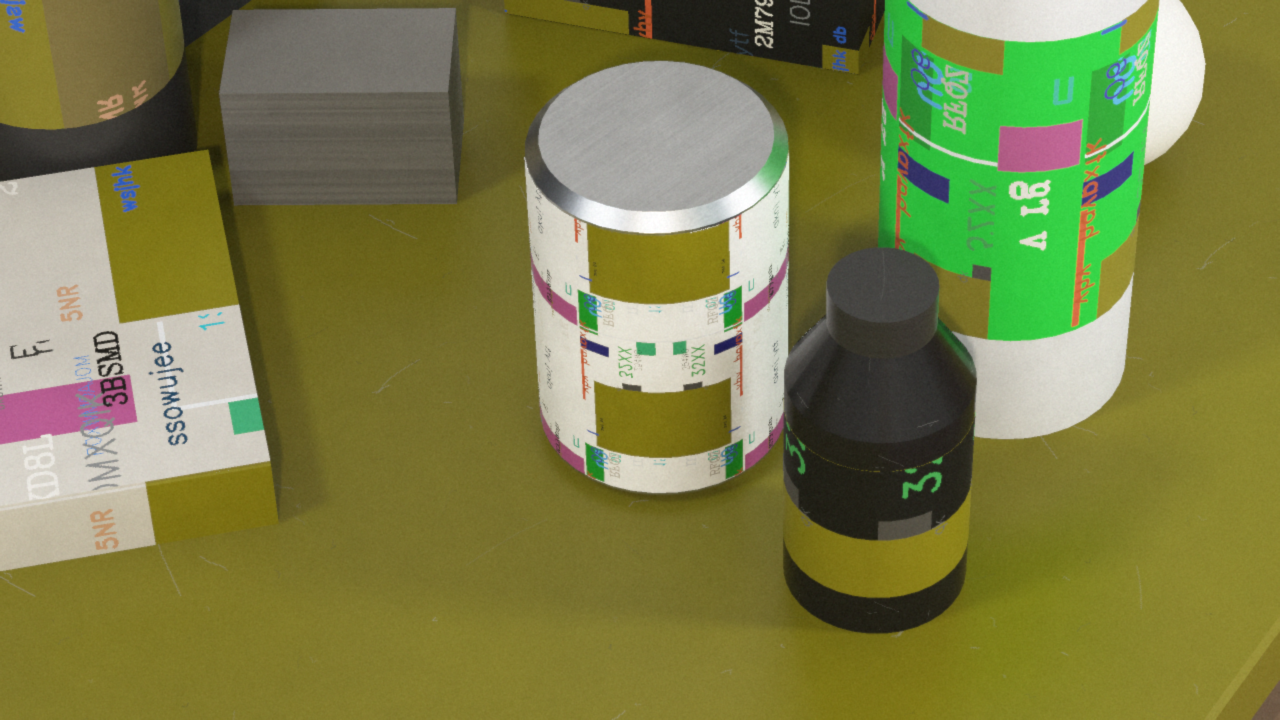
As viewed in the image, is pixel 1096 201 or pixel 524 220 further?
pixel 524 220

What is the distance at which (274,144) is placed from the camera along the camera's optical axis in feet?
3.706

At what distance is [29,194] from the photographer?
3.659 ft

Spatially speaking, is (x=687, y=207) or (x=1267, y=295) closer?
(x=687, y=207)

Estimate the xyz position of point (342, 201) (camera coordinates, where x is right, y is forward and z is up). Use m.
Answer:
(-0.096, 1.146, 0.051)

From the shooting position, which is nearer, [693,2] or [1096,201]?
[1096,201]

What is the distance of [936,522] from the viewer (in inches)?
38.65

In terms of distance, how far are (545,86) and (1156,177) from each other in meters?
0.204

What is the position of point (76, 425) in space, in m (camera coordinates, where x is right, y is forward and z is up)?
(-0.164, 1.039, -0.019)

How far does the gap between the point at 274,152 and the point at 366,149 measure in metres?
0.029

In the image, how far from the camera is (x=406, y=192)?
1.142 m

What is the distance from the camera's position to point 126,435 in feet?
3.398

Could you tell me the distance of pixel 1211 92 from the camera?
1.177 m

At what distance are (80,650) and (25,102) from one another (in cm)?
19.3

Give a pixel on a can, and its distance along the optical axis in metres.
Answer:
(659, 275), 0.983 metres

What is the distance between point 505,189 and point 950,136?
20.7 cm

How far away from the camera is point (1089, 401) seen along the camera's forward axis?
1.063 m

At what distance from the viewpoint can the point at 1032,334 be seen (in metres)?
1.032
